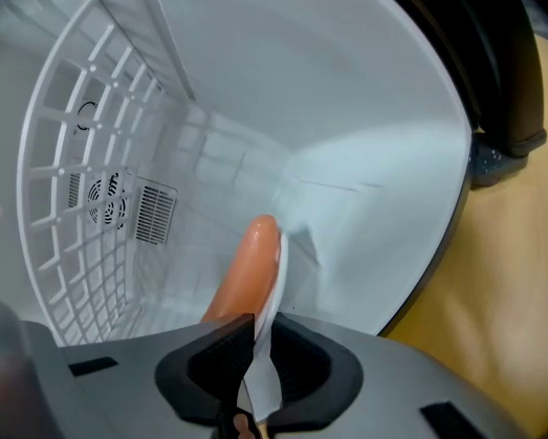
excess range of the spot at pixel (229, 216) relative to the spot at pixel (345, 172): 10.8 cm
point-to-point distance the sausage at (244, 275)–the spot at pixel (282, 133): 16.8 cm
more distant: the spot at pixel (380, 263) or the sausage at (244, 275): The sausage at (244, 275)
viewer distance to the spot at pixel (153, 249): 21.2 cm
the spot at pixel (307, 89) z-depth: 9.1 cm
